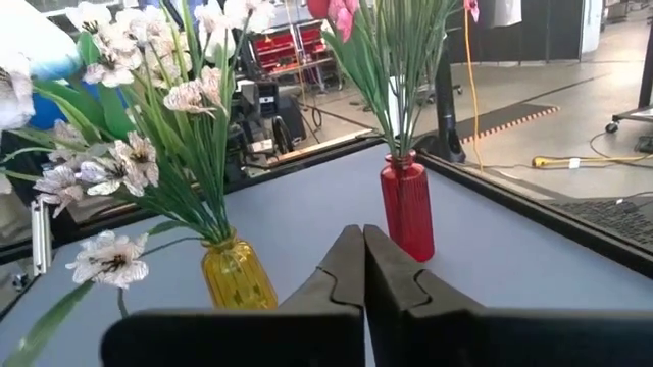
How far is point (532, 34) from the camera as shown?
5.094 m

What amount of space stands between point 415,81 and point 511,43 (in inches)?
242.22

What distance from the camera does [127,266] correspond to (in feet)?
0.545

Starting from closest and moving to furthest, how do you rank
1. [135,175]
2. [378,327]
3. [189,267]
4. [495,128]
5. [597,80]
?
1. [378,327]
2. [135,175]
3. [189,267]
4. [495,128]
5. [597,80]

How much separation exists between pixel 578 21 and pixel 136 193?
629.4 cm

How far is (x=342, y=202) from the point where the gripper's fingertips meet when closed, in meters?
0.479

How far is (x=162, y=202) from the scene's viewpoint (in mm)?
271

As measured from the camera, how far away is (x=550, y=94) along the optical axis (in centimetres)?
401.9

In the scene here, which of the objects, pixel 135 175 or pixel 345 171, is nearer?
pixel 135 175

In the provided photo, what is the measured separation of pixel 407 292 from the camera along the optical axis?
0.211 ft

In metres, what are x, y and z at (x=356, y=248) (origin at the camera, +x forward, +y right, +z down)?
(0.086, 0.007, 0.016)

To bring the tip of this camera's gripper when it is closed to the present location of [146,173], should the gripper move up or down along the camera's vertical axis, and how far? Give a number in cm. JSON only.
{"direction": "up", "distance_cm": 2.6}

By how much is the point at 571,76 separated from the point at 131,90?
5.626 m

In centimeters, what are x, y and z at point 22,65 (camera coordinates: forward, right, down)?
(17.4, -16.3, -6.4)

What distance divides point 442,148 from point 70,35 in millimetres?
3030

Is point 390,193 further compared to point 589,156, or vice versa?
point 589,156

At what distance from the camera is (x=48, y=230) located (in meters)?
0.635

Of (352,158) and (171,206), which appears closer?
(171,206)

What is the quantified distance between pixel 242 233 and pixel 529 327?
55.1 cm

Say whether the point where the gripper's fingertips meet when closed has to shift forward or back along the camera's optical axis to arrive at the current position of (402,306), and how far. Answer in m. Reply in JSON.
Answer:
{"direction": "back", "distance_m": 0.047}

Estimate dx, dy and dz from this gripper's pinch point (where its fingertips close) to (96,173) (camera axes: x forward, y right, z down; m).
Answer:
(0.079, -0.144, -0.026)

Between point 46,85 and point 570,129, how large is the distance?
368.7 cm

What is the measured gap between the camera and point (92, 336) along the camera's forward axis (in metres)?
0.394

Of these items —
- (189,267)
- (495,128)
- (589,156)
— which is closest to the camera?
(189,267)

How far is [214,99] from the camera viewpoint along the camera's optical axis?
0.248 m

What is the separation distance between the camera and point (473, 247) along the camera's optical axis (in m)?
0.402

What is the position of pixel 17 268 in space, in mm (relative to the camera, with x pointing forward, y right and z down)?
(630, -601, 159)
